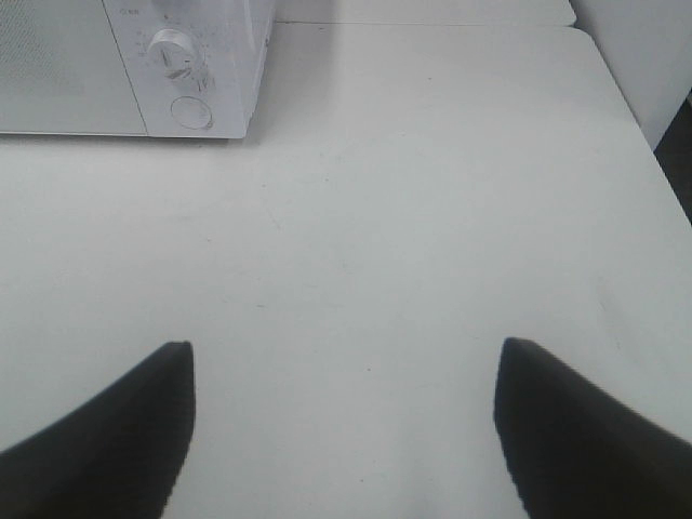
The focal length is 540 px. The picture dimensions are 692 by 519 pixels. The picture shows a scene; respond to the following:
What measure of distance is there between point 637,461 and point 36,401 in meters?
0.392

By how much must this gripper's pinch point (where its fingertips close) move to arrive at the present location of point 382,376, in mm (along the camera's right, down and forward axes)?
(26, 66, 259)

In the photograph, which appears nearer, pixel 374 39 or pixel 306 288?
pixel 306 288

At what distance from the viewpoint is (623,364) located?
0.390 m

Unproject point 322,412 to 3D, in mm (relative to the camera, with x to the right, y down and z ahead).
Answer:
(-15, 117, 363)

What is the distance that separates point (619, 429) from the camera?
8.1 cm

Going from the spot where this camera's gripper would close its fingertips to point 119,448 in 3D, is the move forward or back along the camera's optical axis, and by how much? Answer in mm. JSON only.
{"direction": "back", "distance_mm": 38}

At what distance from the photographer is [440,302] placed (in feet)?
1.377

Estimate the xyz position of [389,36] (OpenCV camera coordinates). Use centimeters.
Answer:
(5.4, -24.8, 66.4)

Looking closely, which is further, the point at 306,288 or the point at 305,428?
the point at 306,288

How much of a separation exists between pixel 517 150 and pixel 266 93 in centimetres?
27.0

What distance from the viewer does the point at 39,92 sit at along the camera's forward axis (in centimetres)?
47.7

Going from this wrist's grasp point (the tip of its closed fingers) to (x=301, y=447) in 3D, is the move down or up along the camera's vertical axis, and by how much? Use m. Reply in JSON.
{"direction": "down", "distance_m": 0.103}

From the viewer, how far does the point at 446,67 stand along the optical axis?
624mm

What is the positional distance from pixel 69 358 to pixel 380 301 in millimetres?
228

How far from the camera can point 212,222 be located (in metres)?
0.469

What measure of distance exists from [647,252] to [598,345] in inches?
4.36

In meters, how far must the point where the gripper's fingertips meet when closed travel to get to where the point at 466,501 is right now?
0.256

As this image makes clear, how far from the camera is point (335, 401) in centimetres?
36.8

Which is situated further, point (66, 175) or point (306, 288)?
point (66, 175)

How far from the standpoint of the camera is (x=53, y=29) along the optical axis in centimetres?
43.2

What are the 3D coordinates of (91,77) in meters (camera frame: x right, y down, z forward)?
(-0.216, -0.137, 0.464)

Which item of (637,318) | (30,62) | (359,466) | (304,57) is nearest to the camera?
(359,466)

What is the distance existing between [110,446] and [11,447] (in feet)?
1.084

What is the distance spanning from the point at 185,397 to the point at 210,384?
28.0cm

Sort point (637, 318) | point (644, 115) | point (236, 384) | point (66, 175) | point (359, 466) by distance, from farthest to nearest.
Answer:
point (644, 115)
point (66, 175)
point (637, 318)
point (236, 384)
point (359, 466)

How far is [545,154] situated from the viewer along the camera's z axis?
0.534 meters
